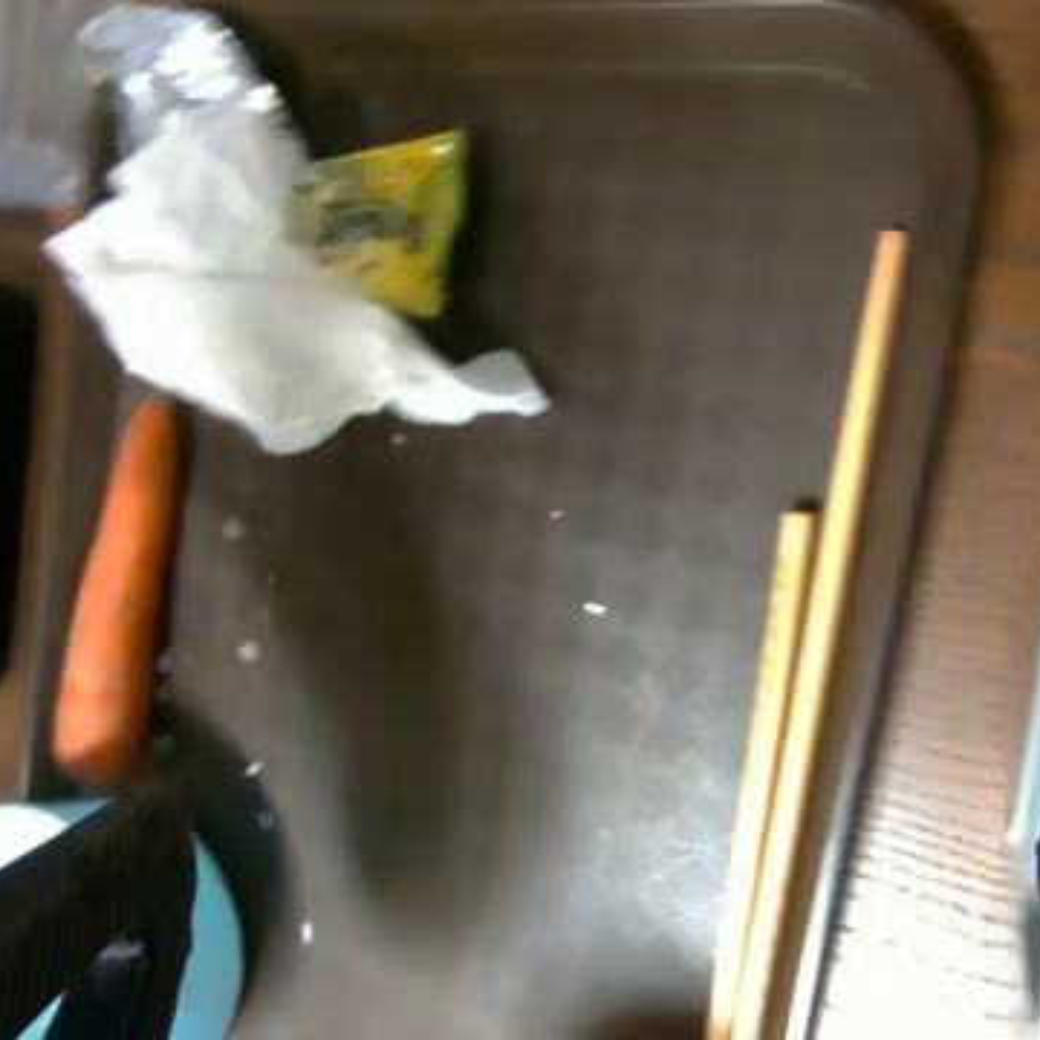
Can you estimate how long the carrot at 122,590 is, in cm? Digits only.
14
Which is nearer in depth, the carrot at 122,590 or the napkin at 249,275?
napkin
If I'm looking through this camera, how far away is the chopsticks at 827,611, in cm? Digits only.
24
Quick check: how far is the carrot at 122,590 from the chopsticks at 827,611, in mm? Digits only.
239
